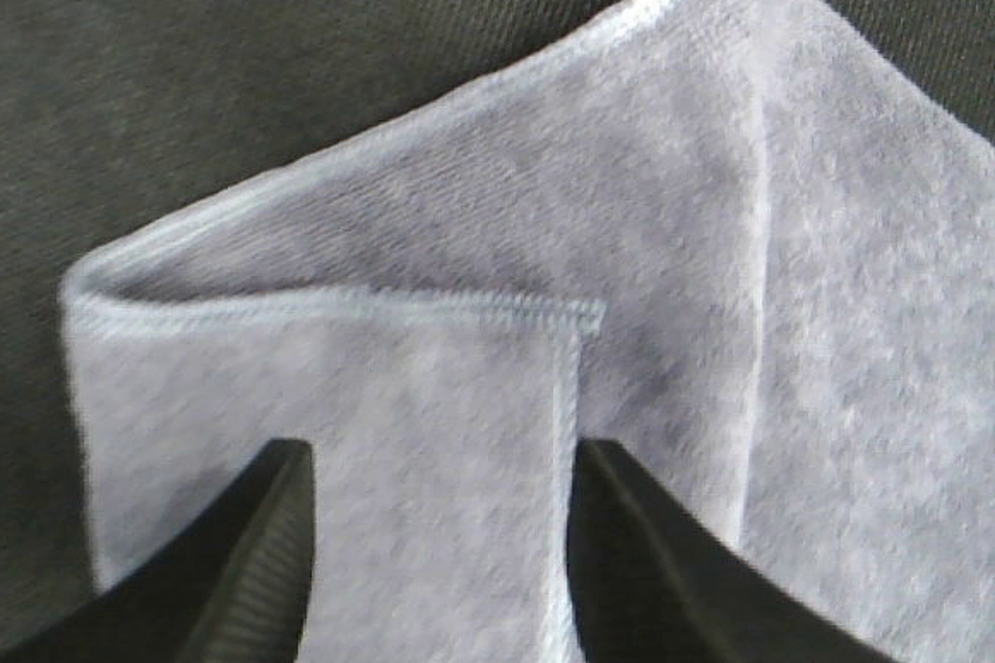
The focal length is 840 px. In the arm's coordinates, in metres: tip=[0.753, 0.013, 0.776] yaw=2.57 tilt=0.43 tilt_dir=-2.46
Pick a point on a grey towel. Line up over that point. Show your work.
Grey towel: at (711, 175)
Going straight down, the gripper lands at: (407, 453)
Error right in the image ≈ 0.057 m
Error up in the image ≈ 0.054 m
Image right, in the arm's axes = (cos(yaw), sin(yaw)) = (cos(2.57), sin(2.57)) = (-0.841, 0.541)
Image up, in the arm's axes = (-sin(yaw), cos(yaw)) = (-0.541, -0.841)
Move = error right × image right + error up × image up = 0.057 × (-0.841, 0.541) + 0.054 × (-0.541, -0.841) = (-0.077, -0.015) m
Target = tip + move = (0.753, 0.013) + (-0.077, -0.015) = (0.676, -0.002) m
Length of the move = √((-0.077)² + (-0.015)²) = 0.078 m
Lined up already (within 0.02 m)? 0.078 ≥ 0.02, so no
